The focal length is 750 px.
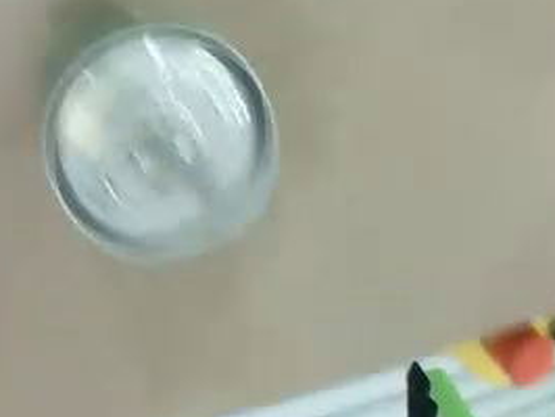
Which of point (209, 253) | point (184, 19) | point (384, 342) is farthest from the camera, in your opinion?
point (384, 342)

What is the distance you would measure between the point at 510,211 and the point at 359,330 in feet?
0.316

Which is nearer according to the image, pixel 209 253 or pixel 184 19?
pixel 184 19

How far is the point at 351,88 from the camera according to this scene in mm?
320

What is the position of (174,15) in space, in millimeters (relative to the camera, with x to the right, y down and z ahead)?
(-39, -76, 286)

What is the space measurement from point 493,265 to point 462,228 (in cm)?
3.2

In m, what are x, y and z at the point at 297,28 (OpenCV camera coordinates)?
(0.009, -0.074, 0.303)

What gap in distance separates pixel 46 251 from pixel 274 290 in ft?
0.345

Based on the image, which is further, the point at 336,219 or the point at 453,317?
the point at 453,317

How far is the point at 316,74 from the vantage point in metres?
0.313

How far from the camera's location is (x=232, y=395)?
35.8cm

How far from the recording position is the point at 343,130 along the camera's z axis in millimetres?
326

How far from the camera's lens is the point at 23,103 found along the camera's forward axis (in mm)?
279

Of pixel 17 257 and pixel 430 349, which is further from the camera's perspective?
pixel 430 349

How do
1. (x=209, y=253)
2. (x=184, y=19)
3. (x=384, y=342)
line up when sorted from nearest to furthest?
(x=184, y=19), (x=209, y=253), (x=384, y=342)

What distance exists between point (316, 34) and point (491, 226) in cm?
13.6

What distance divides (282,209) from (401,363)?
11.4cm

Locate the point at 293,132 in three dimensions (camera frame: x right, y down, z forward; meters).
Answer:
(0.007, -0.032, 0.319)

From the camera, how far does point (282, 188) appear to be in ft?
1.072

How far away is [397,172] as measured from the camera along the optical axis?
0.342m

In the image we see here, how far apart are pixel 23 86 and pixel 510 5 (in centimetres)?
21.7

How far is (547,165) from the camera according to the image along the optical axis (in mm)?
367

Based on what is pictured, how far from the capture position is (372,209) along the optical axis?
0.345 metres
